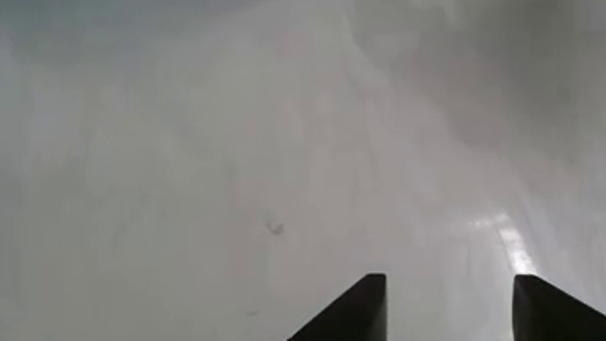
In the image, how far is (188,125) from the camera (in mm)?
346

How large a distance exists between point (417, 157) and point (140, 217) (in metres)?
0.160

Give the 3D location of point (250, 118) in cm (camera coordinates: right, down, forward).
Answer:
(-3.0, -3.1, 34.1)

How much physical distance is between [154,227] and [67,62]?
127 millimetres

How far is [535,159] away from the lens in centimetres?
30.1

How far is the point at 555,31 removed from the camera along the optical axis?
1.076 feet

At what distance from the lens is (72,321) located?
31.6 centimetres

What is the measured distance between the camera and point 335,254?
0.302 meters

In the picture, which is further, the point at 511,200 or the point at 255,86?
the point at 255,86

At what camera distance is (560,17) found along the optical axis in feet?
1.085

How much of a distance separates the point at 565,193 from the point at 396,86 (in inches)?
4.63

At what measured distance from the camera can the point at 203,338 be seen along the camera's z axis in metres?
0.299

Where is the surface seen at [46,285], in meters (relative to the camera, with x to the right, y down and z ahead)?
(-0.138, 0.064, 0.325)

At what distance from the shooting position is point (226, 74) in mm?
355

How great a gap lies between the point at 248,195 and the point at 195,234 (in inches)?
1.42

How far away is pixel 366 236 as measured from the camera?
0.303 meters

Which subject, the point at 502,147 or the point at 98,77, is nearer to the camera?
the point at 502,147

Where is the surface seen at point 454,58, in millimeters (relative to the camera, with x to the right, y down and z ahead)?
(93, -69, 333)

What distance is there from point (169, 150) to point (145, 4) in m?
0.106

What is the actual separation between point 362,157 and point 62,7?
0.731ft

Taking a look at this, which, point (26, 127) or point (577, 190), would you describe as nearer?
point (577, 190)
